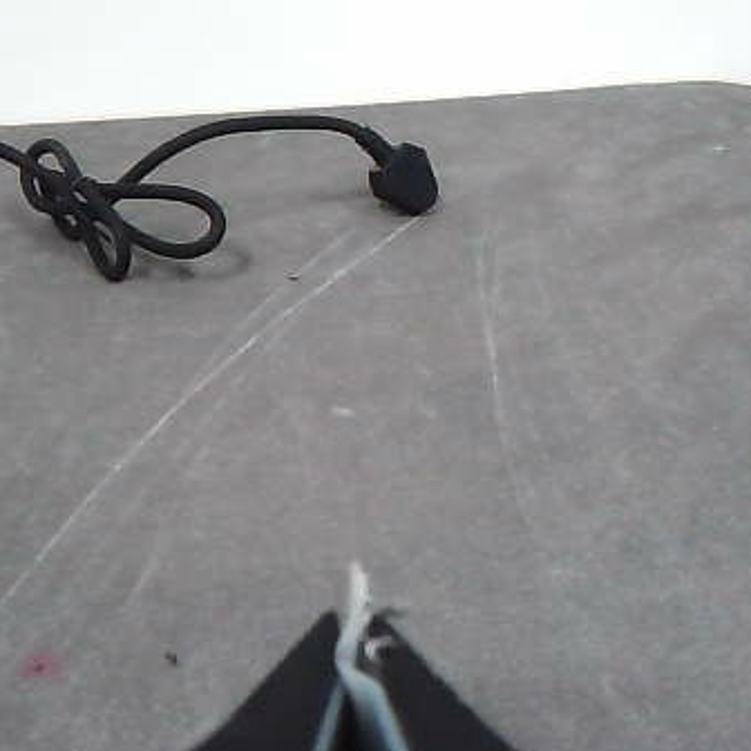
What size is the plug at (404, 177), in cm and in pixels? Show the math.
True size ≈ 3.5 cm
Opposite edges: (386, 158), (430, 206)
Size in pixels = √((430 - 386)² + (206 - 158)²) = 65 px
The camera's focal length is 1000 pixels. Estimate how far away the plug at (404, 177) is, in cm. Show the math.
Distance = focal length · true size / size in pixels = 1000 · 3.5 / 65 = 53.8 cm
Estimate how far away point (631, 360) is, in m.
0.419
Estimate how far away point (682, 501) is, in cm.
34.0
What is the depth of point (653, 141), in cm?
64.4
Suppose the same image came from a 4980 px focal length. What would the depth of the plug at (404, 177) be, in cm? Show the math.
Distance = focal length · true size / size in pixels = 4980 · 3.5 / 65 = 268.2 cm
